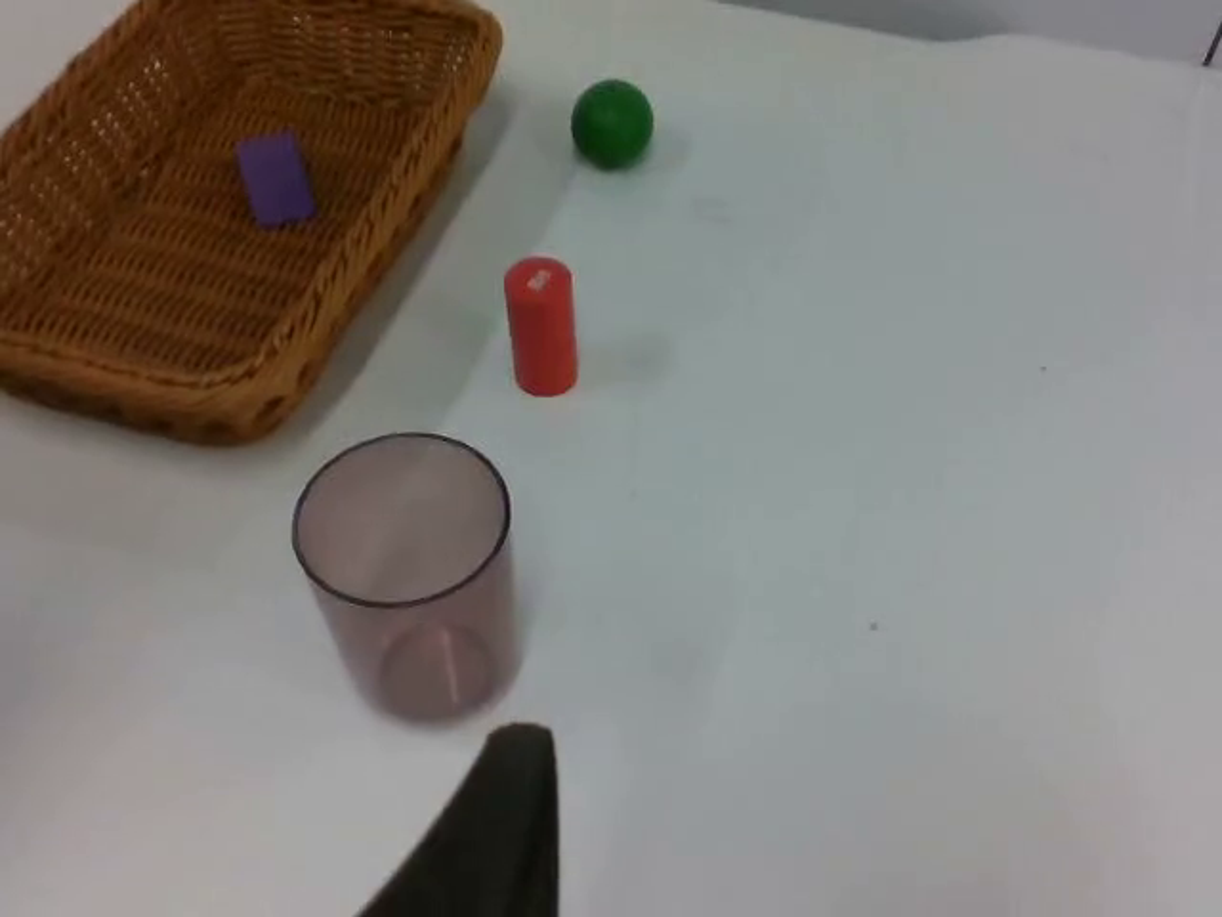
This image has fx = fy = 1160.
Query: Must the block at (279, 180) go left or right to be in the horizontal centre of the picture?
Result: right
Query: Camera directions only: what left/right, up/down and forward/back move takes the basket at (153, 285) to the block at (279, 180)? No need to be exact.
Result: right 6 cm / up 5 cm / forward 1 cm
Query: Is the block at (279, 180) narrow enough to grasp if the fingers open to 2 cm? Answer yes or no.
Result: no
